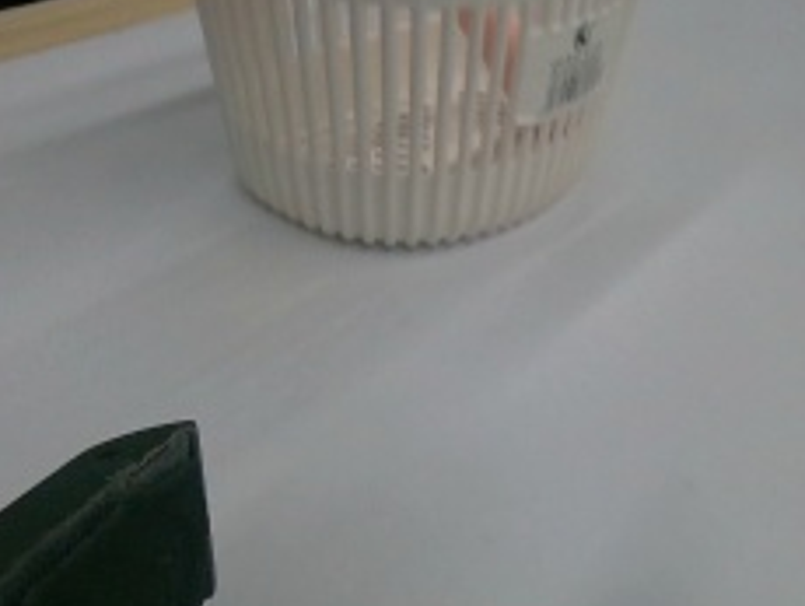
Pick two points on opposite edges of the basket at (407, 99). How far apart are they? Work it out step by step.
Real size ≈ 12.5 cm
Edge pixels: (225, 113), (596, 113)
Apparent size = 596 - 225 = 371 px
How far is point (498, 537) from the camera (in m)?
0.20
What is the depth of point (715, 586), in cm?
19.2
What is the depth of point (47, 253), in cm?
24.7
